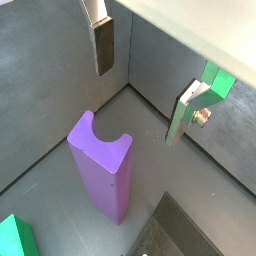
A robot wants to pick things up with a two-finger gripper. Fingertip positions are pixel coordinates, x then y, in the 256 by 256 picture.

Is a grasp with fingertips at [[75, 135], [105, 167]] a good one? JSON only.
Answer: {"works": false, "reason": "finger_hits_object"}

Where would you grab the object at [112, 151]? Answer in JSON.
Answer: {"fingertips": [[70, 172], [133, 144]]}

